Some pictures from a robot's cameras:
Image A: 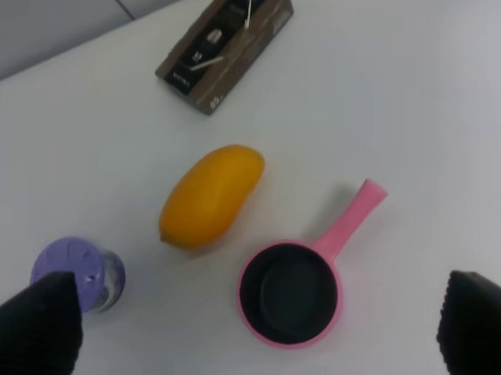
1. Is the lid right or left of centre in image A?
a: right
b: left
b
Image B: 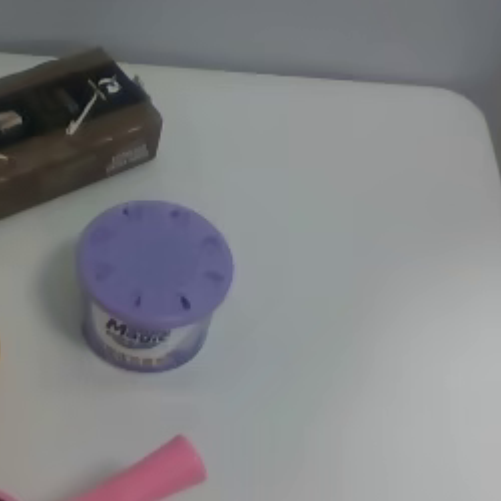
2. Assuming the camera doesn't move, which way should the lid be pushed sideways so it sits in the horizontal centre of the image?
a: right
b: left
a
